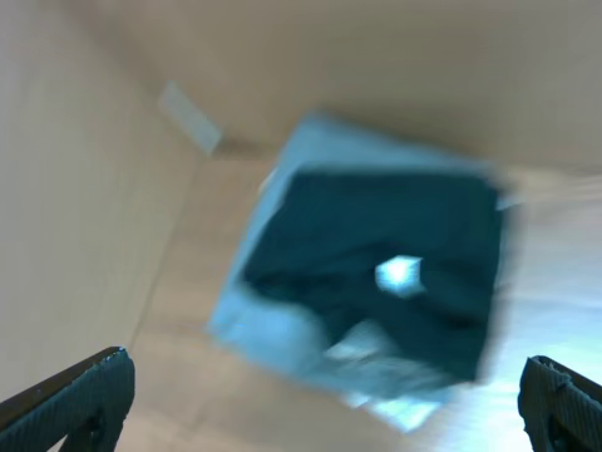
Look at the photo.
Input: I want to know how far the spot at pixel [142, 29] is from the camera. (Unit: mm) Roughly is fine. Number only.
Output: 419
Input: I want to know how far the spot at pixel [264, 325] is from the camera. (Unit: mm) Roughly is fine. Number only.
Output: 405
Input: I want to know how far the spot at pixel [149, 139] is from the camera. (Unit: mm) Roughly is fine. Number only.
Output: 555
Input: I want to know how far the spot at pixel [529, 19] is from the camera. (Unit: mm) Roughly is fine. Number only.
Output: 290
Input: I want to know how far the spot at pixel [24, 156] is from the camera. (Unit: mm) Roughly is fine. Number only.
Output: 416
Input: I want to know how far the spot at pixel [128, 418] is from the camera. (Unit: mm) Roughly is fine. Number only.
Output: 520
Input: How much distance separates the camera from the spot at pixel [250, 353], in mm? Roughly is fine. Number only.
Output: 422
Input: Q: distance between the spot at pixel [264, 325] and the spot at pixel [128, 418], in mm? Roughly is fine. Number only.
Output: 256
